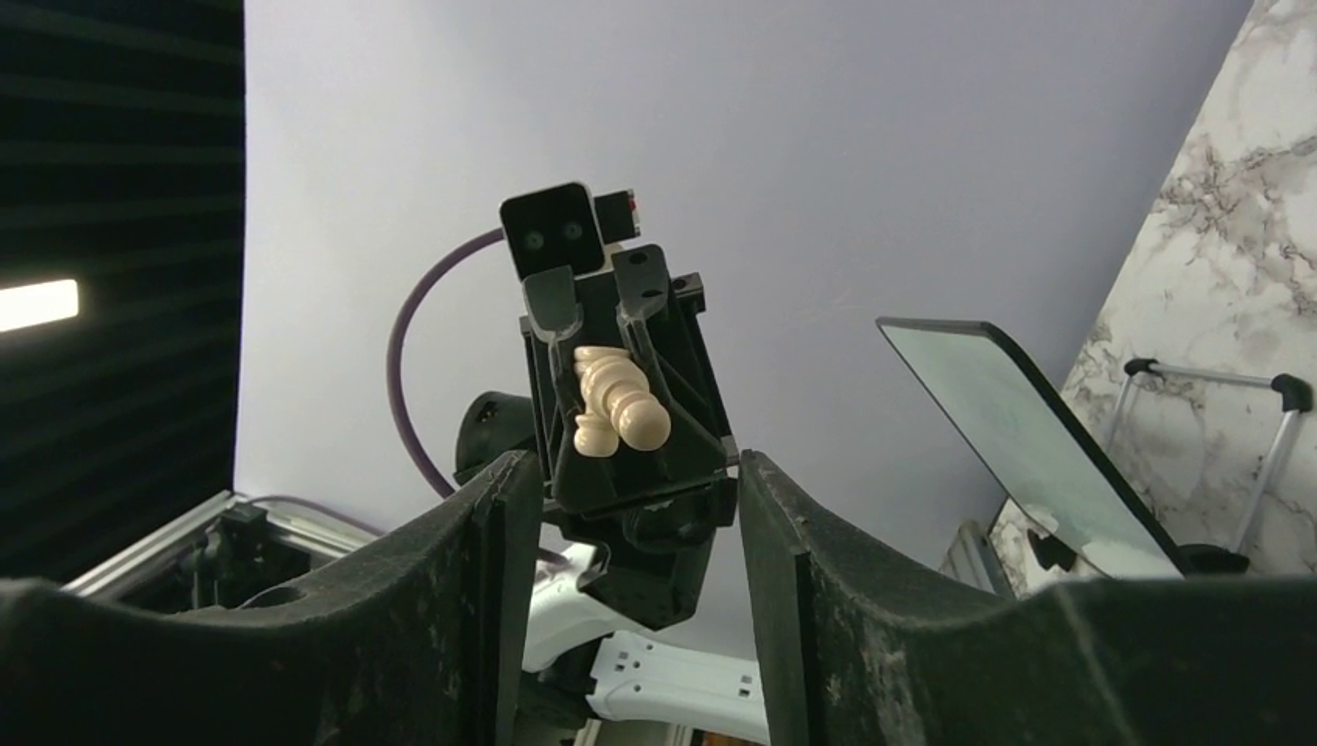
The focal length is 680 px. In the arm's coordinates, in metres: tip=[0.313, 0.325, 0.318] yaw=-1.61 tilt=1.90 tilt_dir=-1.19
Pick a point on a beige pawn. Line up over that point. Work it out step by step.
Beige pawn: at (623, 415)
Spot straight below the gripper: (638, 462)
Gap right in the image ≈ 0.008 m, ignoring height (the point only appears left of the landing spot because of the viewpoint)
Gap up in the image ≈ -0.005 m, ignoring height (the point only appears above the landing spot because of the viewpoint)
Image right, in the arm's axes = (cos(yaw), sin(yaw)) = (cos(-1.61), sin(-1.61)) = (-0.039, -0.999)
Image up, in the arm's axes = (-sin(yaw), cos(yaw)) = (0.999, -0.039)
Move = gap right * image right + gap up * image up = 0.008 * (-0.039, -0.999) + (-0.005) * (0.999, -0.039) = (-0.005, -0.008) m
Target = tip + move = (0.313, 0.325) + (-0.005, -0.008) = (0.308, 0.317) m
Length of the move = sqrt((-0.005)^2 + (-0.008)^2) = 0.009 m
Lined up to begin with (within 0.02 m)? 0.009 < 0.02, so yes
